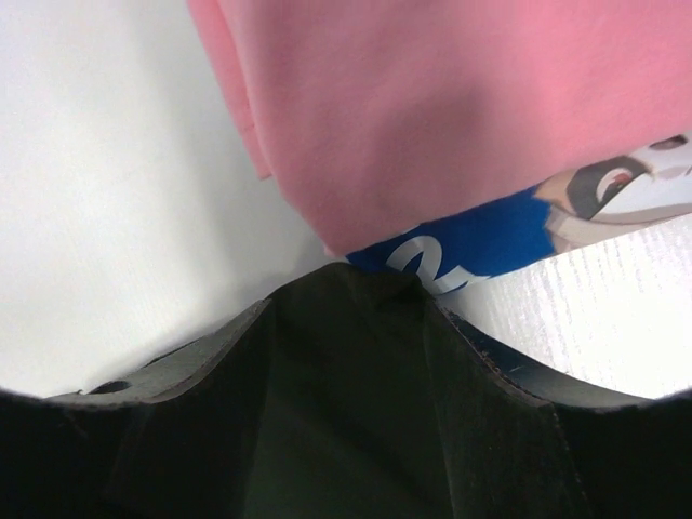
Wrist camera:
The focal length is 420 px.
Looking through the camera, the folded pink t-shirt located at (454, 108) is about 0.108 m away.
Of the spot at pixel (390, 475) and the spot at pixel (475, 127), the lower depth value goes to the spot at pixel (475, 127).
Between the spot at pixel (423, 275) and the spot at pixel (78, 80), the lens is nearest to the spot at pixel (423, 275).
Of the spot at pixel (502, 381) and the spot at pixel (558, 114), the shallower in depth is the spot at pixel (502, 381).
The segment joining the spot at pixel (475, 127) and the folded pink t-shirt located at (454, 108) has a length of 0.007 m.
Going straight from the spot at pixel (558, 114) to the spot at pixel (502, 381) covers 0.067 m.
